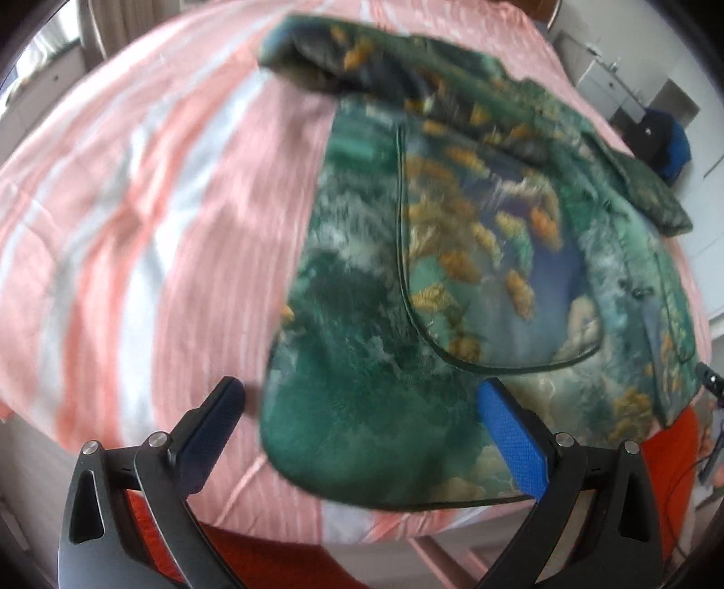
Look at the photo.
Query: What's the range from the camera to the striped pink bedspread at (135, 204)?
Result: That's 0.14 metres.
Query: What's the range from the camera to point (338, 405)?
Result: That's 0.10 metres.
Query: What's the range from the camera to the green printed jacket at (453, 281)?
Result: That's 0.13 metres.
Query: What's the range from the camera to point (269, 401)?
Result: That's 0.11 metres.
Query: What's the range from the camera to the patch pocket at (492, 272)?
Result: That's 0.13 metres.
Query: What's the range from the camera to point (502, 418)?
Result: That's 0.09 metres.
